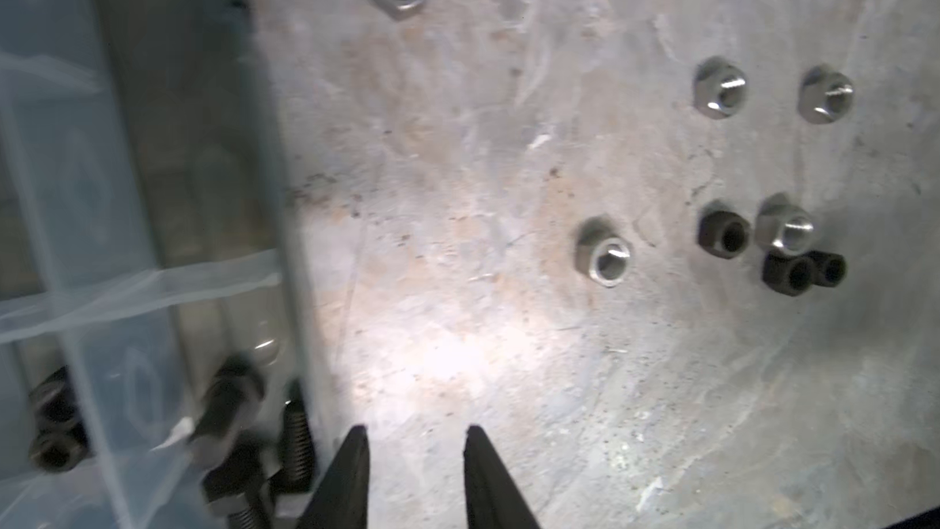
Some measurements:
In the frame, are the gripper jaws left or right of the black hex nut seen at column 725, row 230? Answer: left
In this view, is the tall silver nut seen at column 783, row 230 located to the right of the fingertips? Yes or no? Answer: yes
